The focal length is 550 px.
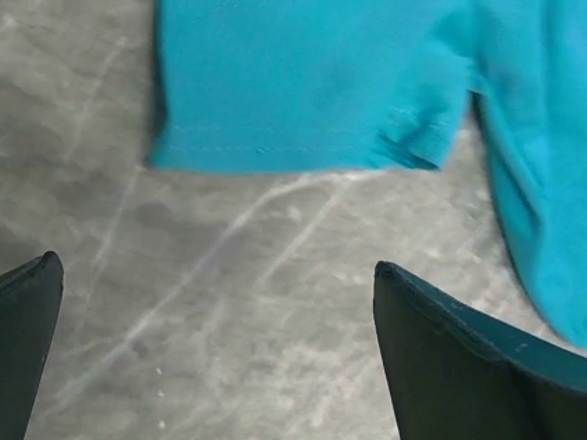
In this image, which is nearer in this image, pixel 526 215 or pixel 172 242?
pixel 172 242

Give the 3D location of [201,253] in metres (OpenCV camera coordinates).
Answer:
(-0.033, 0.012, 0.195)

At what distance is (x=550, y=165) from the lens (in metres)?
0.34

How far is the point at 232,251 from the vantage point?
205mm

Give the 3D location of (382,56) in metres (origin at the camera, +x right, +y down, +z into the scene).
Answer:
(0.032, -0.059, 0.199)

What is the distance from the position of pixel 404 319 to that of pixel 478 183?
200 millimetres

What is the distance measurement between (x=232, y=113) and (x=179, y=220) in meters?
0.04

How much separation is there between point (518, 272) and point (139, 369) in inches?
10.45

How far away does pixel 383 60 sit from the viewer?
20.0 cm

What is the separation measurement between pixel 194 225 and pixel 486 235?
203 mm

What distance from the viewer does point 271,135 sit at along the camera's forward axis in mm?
183

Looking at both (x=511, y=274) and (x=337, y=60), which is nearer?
(x=337, y=60)

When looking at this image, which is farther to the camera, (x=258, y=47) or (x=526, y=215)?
(x=526, y=215)

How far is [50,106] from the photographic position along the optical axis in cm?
14.3

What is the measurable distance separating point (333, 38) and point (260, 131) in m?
0.04

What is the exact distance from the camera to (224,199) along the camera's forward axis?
194 millimetres

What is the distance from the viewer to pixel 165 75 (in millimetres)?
157

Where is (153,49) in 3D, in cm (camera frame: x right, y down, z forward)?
(-4.2, -5.1, 15.7)

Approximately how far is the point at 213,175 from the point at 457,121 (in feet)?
0.36

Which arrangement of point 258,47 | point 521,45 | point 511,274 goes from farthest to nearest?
point 511,274, point 521,45, point 258,47

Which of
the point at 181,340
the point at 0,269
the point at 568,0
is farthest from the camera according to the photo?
the point at 568,0

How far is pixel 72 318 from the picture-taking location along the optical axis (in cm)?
16.9

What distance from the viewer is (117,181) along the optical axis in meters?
0.16
